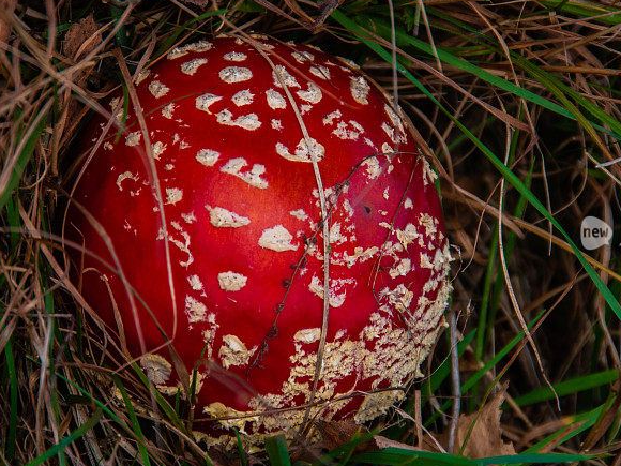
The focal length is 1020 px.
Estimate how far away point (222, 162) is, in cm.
19.2
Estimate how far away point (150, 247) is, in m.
0.192
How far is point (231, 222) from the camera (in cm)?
19.0
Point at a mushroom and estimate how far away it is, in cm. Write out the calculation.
Location: (260, 238)
Edges: (161, 61), (369, 418)
Apparent span = √((369 - 161)² + (418 - 61)²) = 413 px
True span ≈ 8.0 cm
Depth = focal length · true span / apparent span = 1020 · 8.0 / 413 = 19.8 cm
